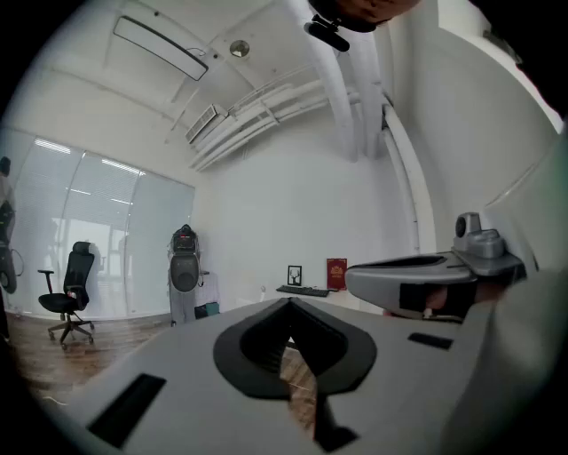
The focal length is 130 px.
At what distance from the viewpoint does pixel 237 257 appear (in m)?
1.78

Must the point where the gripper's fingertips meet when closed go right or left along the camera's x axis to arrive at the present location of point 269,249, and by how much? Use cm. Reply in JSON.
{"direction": "left", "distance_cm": 20.9}

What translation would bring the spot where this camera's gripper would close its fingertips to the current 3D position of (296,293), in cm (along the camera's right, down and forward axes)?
(7.2, 45.7, 88.5)

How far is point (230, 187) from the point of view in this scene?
2129mm

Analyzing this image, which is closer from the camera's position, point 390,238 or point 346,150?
point 390,238

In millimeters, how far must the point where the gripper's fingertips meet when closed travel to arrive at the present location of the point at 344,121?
1130

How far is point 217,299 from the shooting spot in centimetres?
189.9

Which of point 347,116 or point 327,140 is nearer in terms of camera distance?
point 347,116

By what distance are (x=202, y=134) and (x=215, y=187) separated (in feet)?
3.35

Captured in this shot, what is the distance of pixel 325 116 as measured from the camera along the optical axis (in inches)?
55.70

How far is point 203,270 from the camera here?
2195 millimetres

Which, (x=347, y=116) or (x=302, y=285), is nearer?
(x=347, y=116)

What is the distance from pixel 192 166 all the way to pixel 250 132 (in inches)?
61.68

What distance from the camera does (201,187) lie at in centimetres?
247.6

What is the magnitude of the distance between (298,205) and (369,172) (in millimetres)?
781

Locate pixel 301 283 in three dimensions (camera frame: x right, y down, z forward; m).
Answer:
(0.145, 0.546, 1.271)

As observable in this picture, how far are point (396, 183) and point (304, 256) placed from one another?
1.09 meters

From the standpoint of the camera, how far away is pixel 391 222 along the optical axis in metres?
0.95

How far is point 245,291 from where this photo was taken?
5.343 feet

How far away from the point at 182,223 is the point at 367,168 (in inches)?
115.23

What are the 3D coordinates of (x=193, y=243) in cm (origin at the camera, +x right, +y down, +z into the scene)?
(-115.2, 18.5, 146.6)

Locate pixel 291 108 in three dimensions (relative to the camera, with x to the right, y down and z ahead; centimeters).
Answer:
(5.7, -142.2, 127.0)

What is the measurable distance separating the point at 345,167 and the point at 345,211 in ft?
1.50

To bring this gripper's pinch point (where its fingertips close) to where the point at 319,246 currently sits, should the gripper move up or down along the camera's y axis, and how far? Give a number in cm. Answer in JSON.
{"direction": "down", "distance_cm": 11.3}

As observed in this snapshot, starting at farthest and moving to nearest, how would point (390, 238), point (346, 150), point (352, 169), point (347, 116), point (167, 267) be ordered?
point (167, 267)
point (352, 169)
point (346, 150)
point (390, 238)
point (347, 116)

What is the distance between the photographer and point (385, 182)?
1.01 metres

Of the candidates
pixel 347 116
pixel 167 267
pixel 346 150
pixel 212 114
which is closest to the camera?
pixel 347 116
